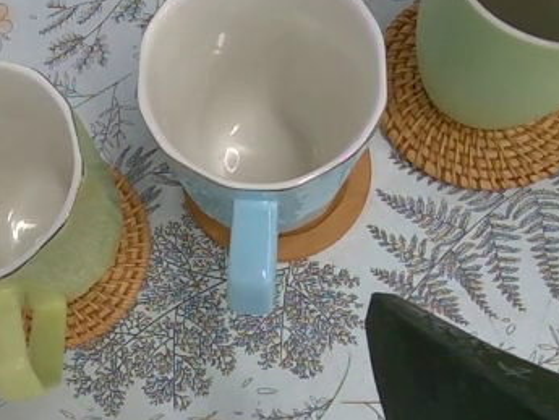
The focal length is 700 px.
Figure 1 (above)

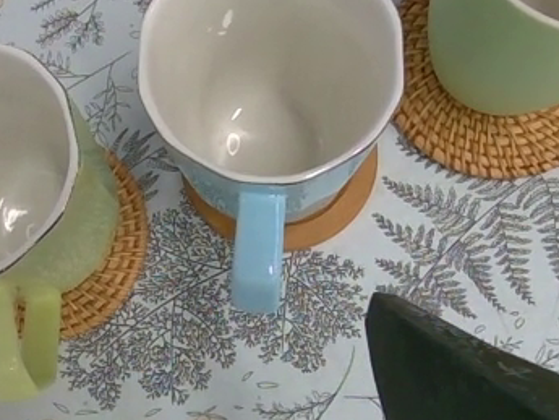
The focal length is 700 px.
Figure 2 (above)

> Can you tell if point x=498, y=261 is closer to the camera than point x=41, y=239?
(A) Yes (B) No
(B)
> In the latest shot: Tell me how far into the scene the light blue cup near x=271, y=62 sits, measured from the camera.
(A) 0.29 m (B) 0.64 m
(A)
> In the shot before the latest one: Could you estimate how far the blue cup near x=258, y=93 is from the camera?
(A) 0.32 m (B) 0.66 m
(A)
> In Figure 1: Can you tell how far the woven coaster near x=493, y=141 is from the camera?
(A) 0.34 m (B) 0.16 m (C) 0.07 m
(A)
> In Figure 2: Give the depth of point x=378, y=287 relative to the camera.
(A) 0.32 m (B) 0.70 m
(A)
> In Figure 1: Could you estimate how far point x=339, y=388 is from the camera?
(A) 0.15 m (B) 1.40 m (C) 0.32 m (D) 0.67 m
(C)
